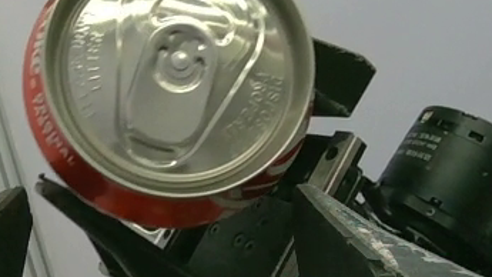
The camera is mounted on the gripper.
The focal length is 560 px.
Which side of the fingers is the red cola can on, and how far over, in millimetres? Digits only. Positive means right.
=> +3
